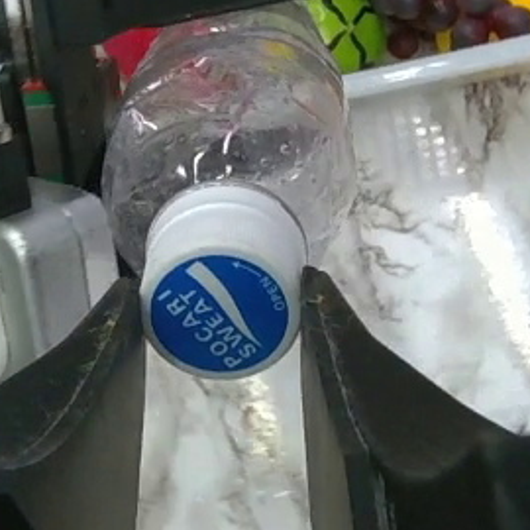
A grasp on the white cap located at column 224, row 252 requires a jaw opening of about 2.6 centimeters.
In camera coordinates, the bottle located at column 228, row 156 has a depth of 16.0 centimeters.
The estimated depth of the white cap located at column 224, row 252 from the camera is 12.6 centimeters.
